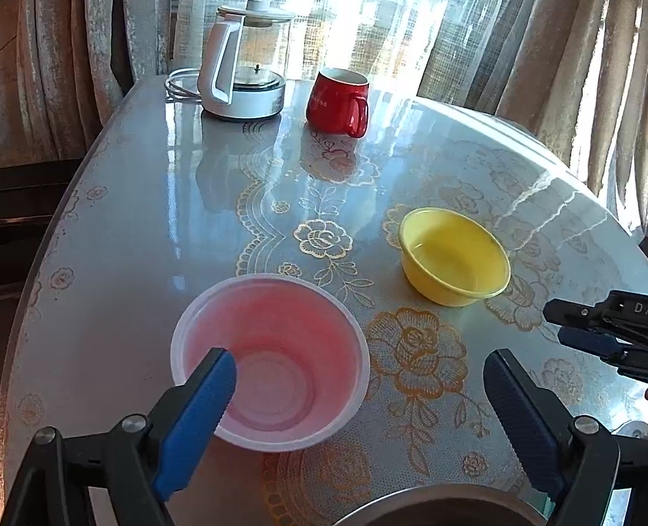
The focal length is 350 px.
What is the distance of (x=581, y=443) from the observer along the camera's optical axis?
0.058m

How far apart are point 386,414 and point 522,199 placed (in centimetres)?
44.6

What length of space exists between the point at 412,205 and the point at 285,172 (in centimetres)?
16.2

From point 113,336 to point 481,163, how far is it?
596 millimetres

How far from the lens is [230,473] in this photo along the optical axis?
0.185 metres

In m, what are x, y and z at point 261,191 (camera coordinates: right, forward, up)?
(-0.070, 0.379, 0.079)

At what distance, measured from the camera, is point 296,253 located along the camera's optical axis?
12.82 inches

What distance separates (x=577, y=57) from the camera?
69.7 centimetres

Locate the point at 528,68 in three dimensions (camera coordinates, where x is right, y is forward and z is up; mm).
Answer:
(611, 810, 597)

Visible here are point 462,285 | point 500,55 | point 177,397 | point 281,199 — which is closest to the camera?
point 177,397

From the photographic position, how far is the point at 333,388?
21.7 cm

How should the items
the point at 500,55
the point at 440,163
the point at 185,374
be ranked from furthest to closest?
the point at 500,55
the point at 440,163
the point at 185,374

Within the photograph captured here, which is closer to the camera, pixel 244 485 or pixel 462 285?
pixel 244 485

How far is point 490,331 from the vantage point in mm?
301

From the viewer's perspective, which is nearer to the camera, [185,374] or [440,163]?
[185,374]

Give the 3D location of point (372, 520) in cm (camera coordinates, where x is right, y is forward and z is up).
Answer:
(2.0, 13.5, -12.5)

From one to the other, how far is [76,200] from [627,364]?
0.551 meters

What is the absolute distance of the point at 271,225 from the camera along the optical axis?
34.3 centimetres

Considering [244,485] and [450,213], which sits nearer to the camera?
[244,485]

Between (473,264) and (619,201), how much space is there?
1.304 m

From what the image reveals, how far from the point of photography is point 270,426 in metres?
0.212

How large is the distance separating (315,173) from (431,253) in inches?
6.86

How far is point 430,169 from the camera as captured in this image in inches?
19.50
